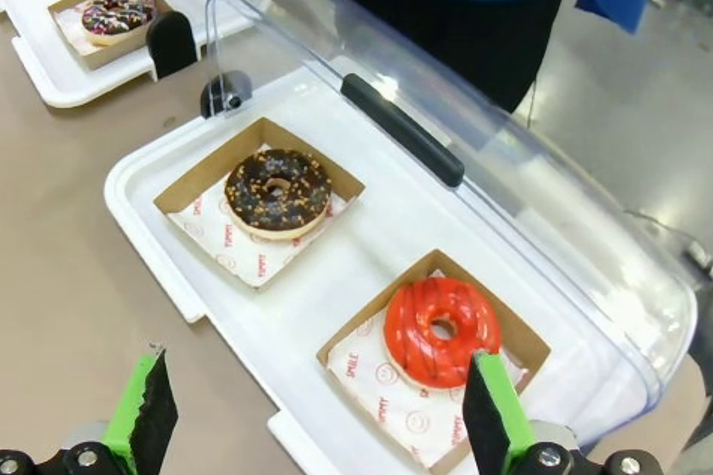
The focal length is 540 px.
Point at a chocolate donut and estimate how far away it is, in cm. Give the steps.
Location: (279, 189)
Edge pixels: (225, 194), (330, 194)
Apparent size = 330 - 225 = 105 px
True size ≈ 9.3 cm
Distance = focal length · true size / apparent size = 540 · 9.3 / 105 = 47.8 cm
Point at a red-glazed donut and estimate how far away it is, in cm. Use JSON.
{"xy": [435, 361], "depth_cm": 38.6}
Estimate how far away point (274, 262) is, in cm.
46.6
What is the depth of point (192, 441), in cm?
38.4
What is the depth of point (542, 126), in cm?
183.1
